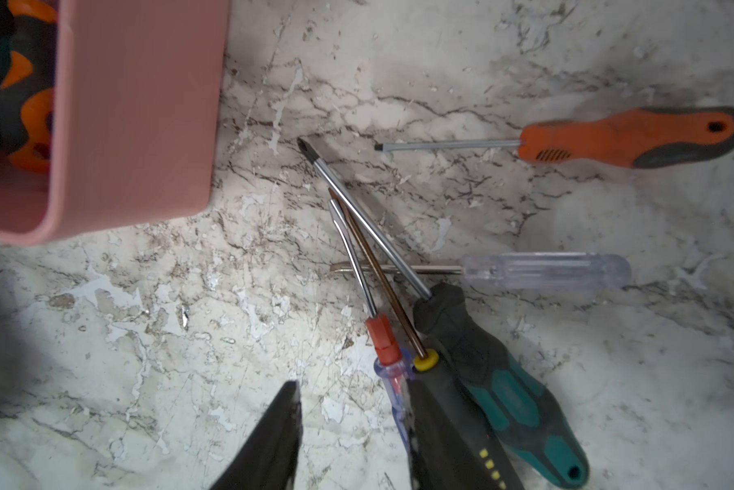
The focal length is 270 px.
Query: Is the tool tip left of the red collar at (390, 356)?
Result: Yes.
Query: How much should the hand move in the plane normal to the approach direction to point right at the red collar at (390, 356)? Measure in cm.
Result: right 2.2, down 2.2
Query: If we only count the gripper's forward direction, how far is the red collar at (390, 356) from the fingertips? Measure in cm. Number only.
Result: 3.9
